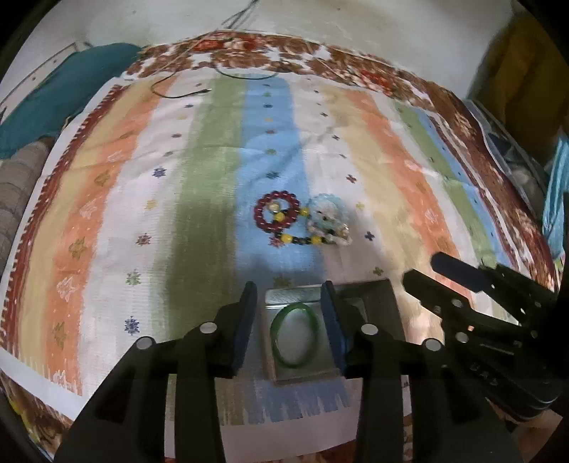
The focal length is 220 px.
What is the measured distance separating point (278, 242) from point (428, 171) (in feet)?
1.442

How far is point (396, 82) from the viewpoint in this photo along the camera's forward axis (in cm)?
68.9

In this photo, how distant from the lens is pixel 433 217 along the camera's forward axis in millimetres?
383

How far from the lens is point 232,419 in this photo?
0.163 m

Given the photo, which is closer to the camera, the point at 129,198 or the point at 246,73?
the point at 129,198

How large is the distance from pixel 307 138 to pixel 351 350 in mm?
411

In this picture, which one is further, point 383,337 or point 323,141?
point 323,141

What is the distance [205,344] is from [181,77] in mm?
716

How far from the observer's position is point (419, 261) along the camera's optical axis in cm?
31.5

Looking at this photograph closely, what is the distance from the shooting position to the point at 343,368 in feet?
0.219

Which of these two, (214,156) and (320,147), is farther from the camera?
(320,147)

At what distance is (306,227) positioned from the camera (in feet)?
1.019

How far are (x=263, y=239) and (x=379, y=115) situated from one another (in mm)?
539

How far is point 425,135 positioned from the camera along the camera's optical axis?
0.575 meters

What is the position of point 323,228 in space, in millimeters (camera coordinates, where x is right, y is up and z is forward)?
(51, 10, 313)

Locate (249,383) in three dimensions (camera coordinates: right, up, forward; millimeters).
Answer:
(-41, -158, 193)

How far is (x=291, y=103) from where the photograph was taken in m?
0.473

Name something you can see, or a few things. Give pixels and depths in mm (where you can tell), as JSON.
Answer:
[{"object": "green bangle", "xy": [294, 334]}, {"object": "open metal tin", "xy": [295, 296], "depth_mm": 228}, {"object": "striped cloth", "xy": [213, 199], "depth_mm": 301}]
